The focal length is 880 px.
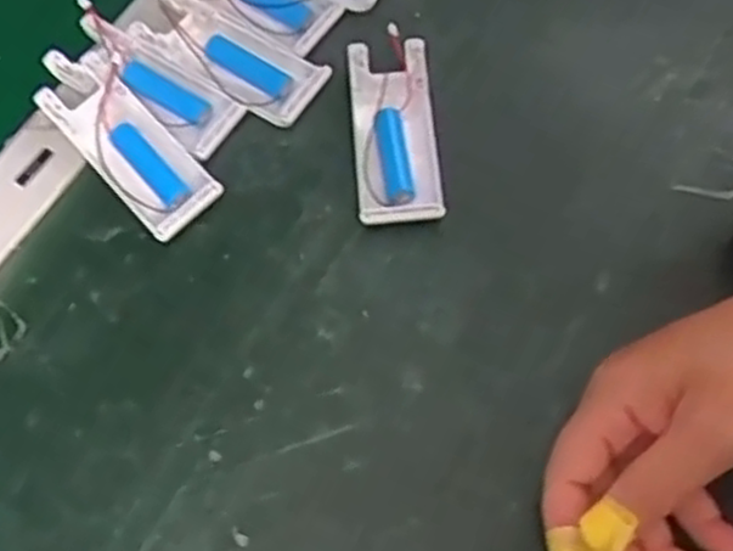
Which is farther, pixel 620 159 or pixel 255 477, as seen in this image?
pixel 620 159

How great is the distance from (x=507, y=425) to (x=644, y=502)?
0.238 feet

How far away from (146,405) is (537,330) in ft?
0.58

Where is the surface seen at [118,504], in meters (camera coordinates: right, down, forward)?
(-0.105, 0.097, 0.368)

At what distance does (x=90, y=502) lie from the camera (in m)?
0.37

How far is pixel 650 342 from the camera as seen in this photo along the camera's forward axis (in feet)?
1.10

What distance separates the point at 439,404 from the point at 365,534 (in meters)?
0.06

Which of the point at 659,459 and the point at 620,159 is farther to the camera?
the point at 620,159

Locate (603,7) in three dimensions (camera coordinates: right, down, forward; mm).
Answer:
(126, -142, 471)

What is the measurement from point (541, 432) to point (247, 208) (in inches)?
6.95

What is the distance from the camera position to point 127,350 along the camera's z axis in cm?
39.8

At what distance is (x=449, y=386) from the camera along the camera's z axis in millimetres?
386

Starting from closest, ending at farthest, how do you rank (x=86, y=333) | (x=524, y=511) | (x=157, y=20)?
(x=524, y=511), (x=86, y=333), (x=157, y=20)

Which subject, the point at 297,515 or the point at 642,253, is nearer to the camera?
the point at 297,515

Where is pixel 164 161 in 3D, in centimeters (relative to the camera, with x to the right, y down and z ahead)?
(-9.8, -5.5, 42.4)

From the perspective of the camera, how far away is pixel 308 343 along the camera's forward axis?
0.40 m

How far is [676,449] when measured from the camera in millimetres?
314

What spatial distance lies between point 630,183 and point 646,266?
4.6 cm

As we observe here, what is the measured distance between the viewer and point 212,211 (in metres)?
0.43

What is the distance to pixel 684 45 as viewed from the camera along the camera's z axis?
461mm

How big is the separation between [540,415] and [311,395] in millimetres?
99

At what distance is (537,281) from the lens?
0.41m

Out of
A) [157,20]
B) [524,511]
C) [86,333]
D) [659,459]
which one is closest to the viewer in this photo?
[659,459]
